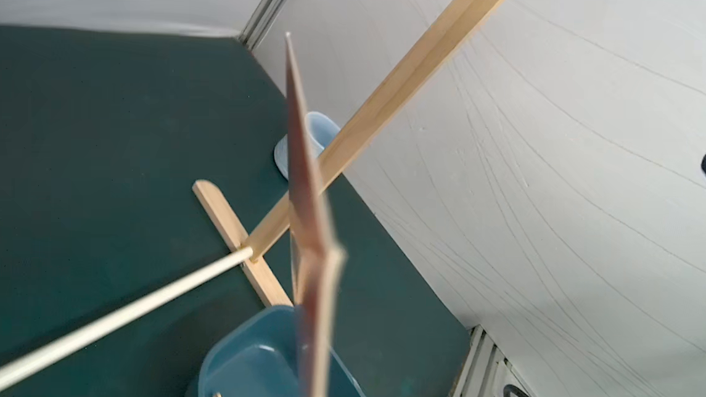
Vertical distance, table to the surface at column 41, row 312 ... 0.0 centimeters
